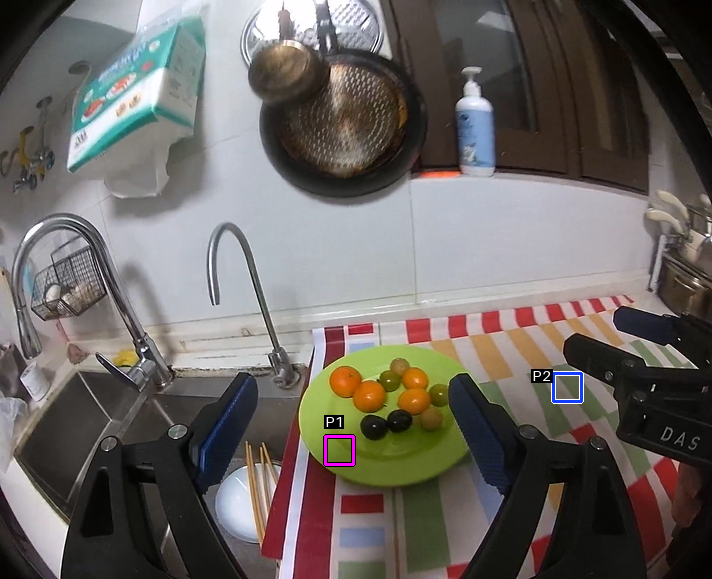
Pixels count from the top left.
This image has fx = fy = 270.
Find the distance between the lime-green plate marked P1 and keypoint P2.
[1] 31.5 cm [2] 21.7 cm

1

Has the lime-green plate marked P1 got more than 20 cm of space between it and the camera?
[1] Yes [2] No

1

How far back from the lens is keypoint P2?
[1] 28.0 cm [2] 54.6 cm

1

